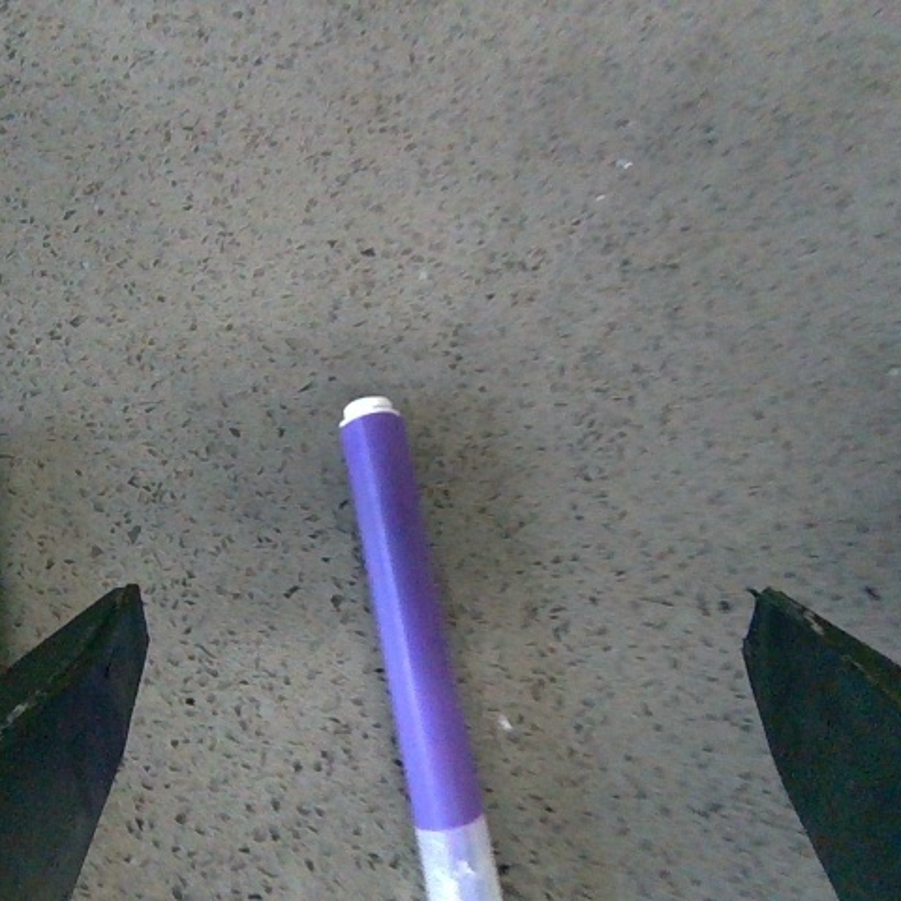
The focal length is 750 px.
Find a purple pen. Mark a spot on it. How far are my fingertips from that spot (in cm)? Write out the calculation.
Where the fingertips would meet: pixel (439, 618), depth ≈ 10.2 cm
Purple pen: pixel (434, 742), depth ≈ 15.7 cm
Forward = object depth − fingertip depth = 15.7 − 10.2 = 5.5 cm
Right of the fingertips ≈ 0.4 cm
Down from the fingertips ≈ 3.8 cm
Straight-line distance = √(forward² + right² + down²) = √(5.5² + 0.4² + 3.8²) = 6.7 cm
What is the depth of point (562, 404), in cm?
19.5
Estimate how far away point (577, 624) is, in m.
0.178
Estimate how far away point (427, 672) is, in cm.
16.1
